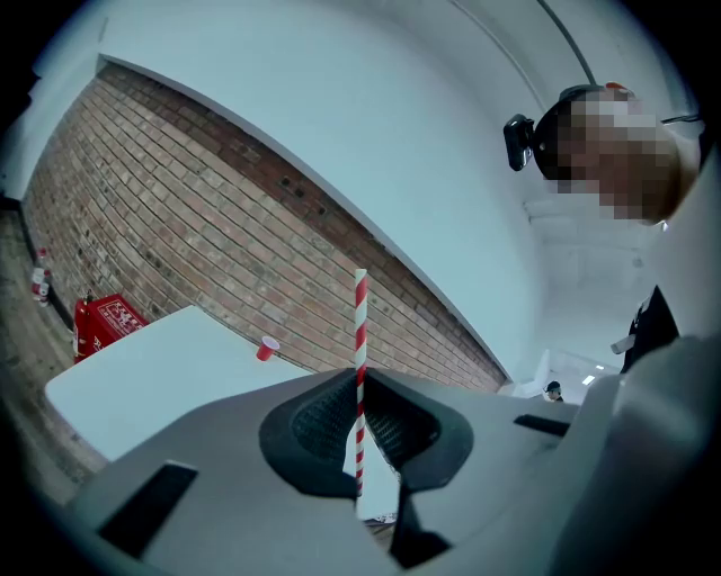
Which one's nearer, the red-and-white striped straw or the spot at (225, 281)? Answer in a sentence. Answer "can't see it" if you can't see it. Of the red-and-white striped straw and the spot at (225, 281), nearest the camera position is the red-and-white striped straw.
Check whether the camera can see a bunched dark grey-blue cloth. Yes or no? no
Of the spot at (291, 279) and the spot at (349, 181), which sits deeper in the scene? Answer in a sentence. Depth comparison of the spot at (291, 279) and the spot at (349, 181): the farther is the spot at (291, 279).
